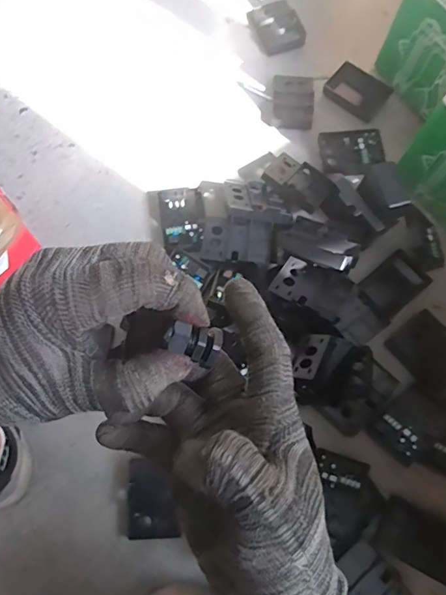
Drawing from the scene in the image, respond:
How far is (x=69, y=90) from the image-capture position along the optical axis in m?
1.02

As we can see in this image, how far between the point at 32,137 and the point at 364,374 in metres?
0.79

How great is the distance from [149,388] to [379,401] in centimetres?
61.0

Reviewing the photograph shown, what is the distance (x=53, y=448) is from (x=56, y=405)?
0.58 metres

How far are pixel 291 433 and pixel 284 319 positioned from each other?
0.50 m

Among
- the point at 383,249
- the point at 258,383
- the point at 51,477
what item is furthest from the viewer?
the point at 383,249

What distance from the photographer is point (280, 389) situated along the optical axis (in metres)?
0.24

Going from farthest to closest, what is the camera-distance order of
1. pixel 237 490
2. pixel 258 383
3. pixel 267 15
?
pixel 267 15, pixel 258 383, pixel 237 490

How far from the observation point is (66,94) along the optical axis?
40.39 inches

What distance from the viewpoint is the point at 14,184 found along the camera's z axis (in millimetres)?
878

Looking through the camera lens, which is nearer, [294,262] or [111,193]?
[294,262]

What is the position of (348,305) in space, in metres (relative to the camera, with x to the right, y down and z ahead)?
(0.221, 0.016, 0.783)

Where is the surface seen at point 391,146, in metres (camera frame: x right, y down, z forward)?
(0.347, -0.308, 0.929)

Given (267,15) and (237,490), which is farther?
(267,15)

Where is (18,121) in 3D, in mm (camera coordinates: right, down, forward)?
(-423, -363, 914)

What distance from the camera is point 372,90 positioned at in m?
0.95

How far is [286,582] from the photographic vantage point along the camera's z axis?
192mm

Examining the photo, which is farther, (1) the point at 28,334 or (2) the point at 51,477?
(2) the point at 51,477

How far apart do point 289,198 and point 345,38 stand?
0.44 metres

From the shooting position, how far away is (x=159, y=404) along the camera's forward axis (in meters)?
0.25

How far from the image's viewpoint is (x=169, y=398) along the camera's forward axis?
0.833ft

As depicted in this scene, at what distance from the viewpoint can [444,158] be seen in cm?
77.6

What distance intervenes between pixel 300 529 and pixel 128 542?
59.3cm
